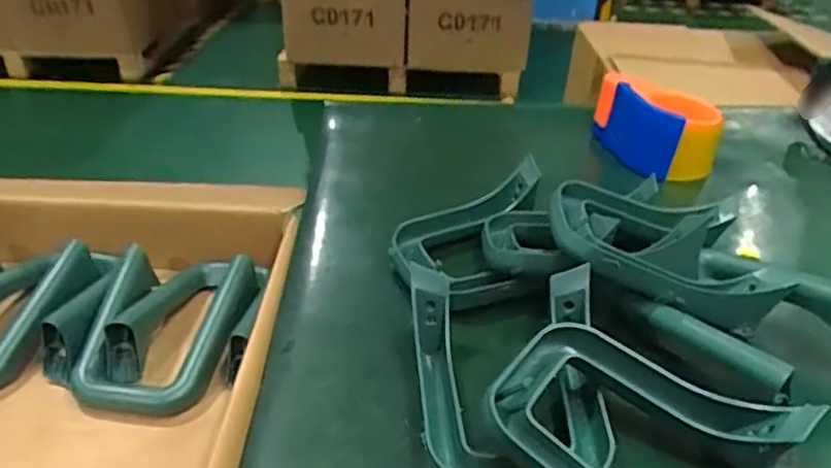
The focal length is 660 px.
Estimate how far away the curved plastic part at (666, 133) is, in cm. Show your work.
Opposite edges: (593, 112), (716, 151)
Real size ≈ 14.3 cm
Size in the image = √((716 − 593)² + (151 − 112)²) = 129 px
Depth = focal length × real size ÷ size in the image = 660 × 14.3 ÷ 129 = 73.2 cm
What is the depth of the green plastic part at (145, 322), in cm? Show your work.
Opposite edges: (237, 255), (153, 417)
Real size ≈ 15.6 cm
Size in the image = √((237 − 153)² + (417 − 255)²) = 182 px
Depth = focal length × real size ÷ size in the image = 660 × 15.6 ÷ 182 = 56.6 cm
